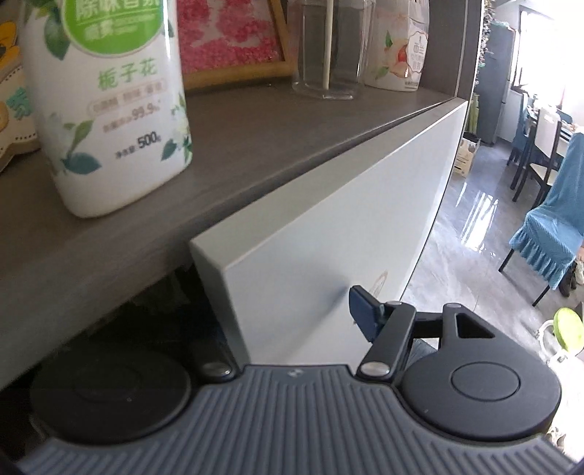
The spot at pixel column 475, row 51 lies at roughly 26 centimetres from the camera.
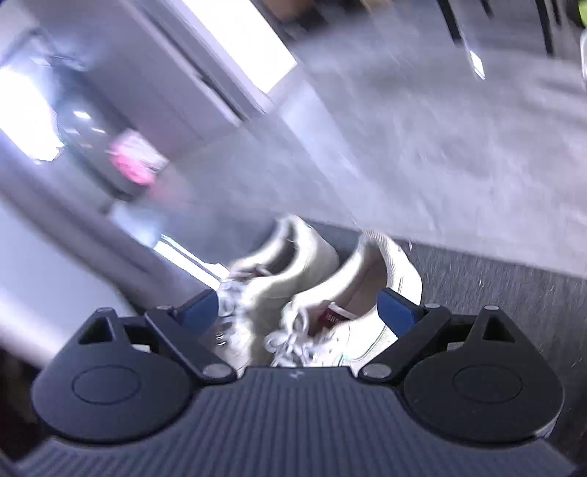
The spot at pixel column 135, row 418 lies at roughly 4 centimetres from the camera.
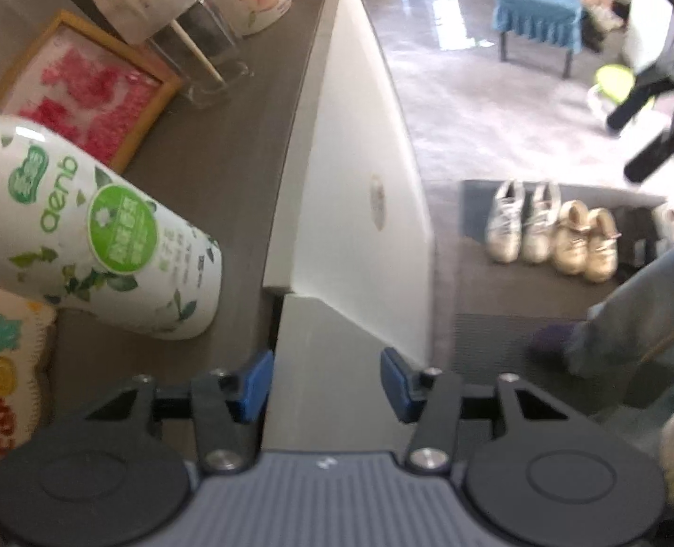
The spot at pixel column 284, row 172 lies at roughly 20 centimetres from the camera.
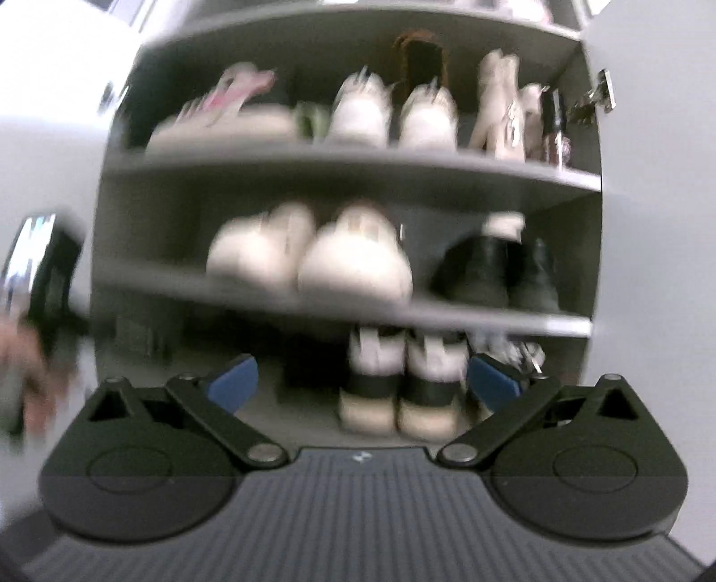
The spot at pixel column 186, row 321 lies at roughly 68 centimetres from the camera.
